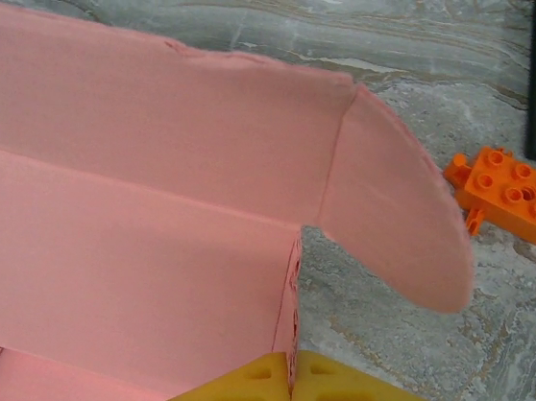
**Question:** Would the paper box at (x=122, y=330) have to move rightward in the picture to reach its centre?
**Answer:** Yes

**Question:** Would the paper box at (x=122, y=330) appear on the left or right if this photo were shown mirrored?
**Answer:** Right

